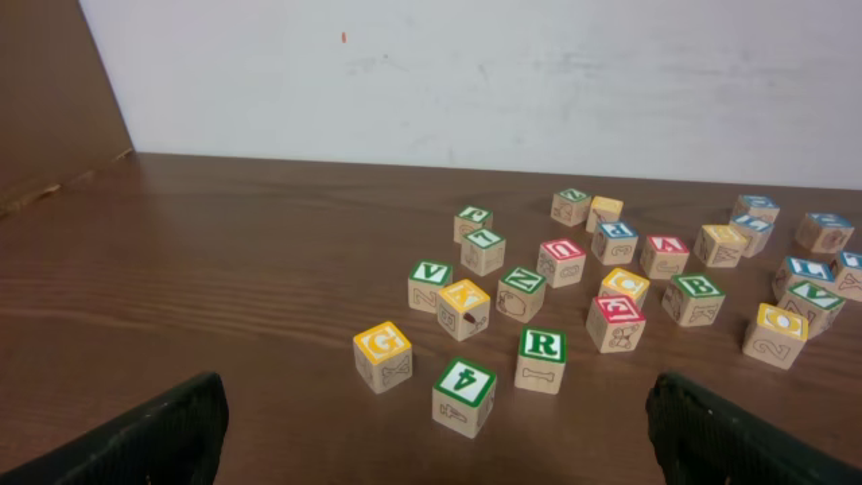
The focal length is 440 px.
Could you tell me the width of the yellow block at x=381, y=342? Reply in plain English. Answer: In reality, the yellow block at x=381, y=342 is 2.8 cm wide.
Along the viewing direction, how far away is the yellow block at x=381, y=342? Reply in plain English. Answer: The camera is separated from the yellow block at x=381, y=342 by 29.2 cm.
